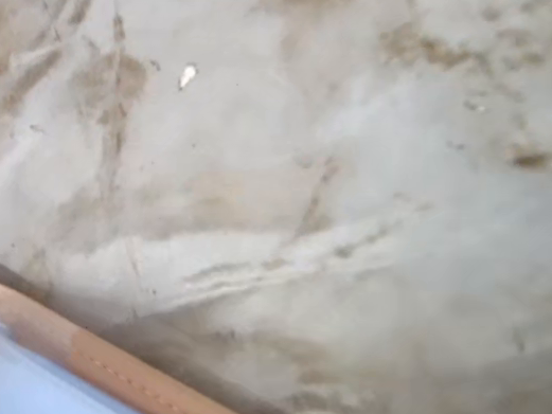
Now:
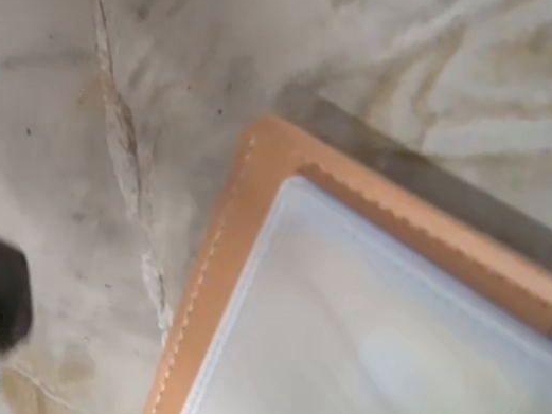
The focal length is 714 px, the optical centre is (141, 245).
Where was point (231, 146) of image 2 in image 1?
out of view
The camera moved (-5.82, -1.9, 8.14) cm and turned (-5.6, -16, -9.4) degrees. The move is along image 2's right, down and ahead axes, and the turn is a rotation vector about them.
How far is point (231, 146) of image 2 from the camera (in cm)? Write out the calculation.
Same point in image 1: out of view, so can't triangulate
Depth ~ 14.1 cm
